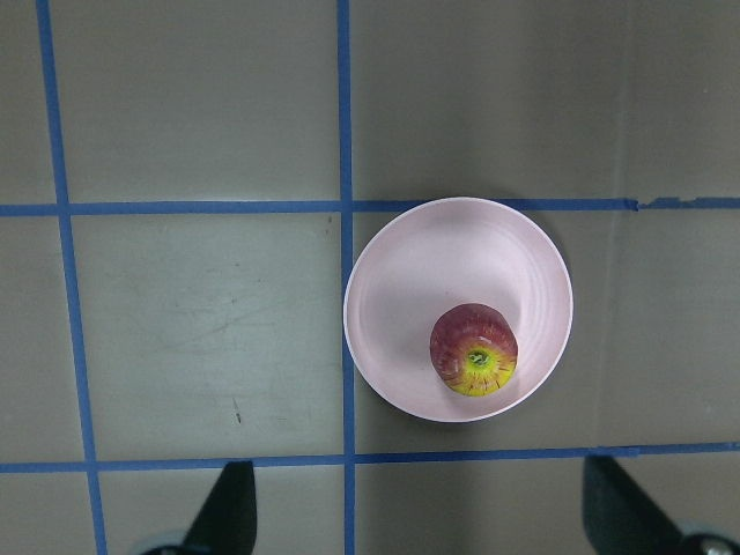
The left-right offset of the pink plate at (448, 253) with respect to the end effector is 2.1 inches right.
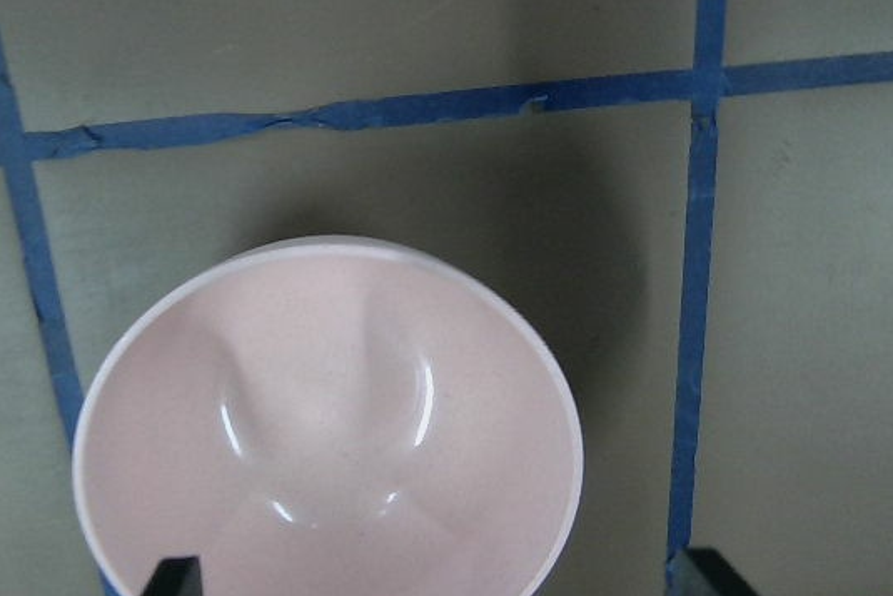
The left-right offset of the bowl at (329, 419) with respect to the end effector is 1.2 inches left.
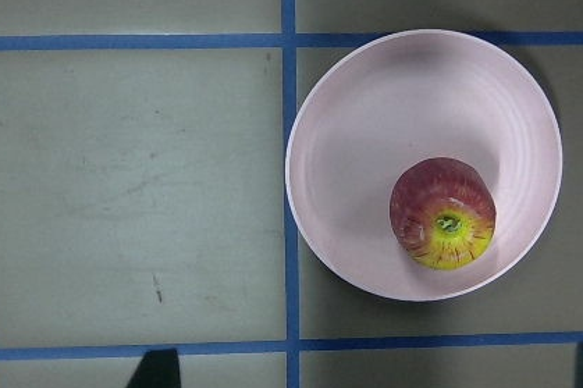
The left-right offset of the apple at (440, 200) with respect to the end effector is 2.5 inches right.
